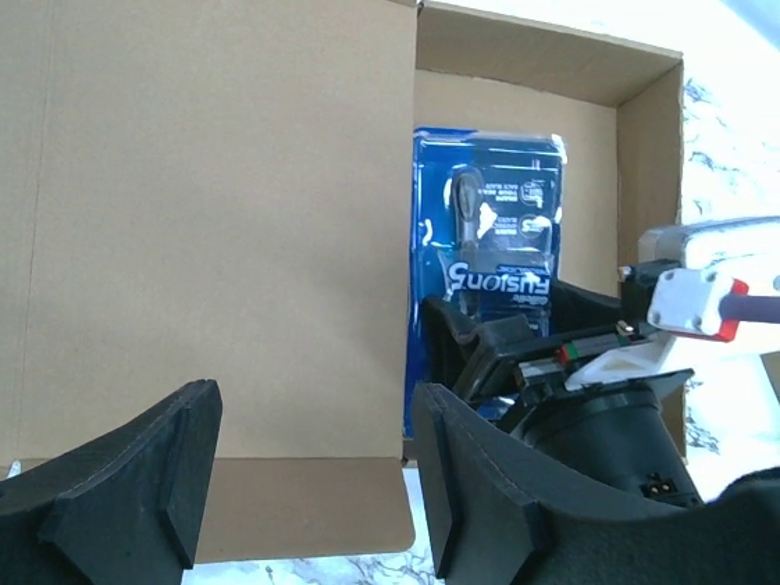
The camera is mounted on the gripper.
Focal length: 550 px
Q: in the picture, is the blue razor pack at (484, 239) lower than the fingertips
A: No
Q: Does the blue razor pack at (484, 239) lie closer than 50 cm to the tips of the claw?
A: Yes
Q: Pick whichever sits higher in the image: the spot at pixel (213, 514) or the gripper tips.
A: The gripper tips
